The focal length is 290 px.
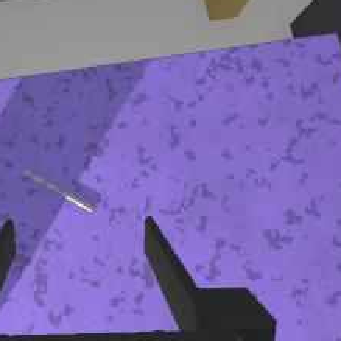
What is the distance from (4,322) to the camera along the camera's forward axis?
182 millimetres

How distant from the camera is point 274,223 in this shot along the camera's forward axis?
23.6 cm

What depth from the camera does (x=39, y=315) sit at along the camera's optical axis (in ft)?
0.62

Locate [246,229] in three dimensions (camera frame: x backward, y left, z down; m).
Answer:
(-0.230, -0.046, 0.041)

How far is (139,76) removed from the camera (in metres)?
0.23

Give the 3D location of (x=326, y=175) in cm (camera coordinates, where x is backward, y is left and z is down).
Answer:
(-25.0, -10.1, 0.2)

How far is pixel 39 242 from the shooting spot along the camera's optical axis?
195 millimetres

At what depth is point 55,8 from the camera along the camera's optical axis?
1.15 m

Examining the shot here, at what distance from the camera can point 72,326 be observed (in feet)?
0.63

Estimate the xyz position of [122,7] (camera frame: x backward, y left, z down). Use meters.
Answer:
(-1.214, 0.218, -0.704)

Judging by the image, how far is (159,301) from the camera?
0.21m

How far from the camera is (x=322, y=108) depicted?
259 mm
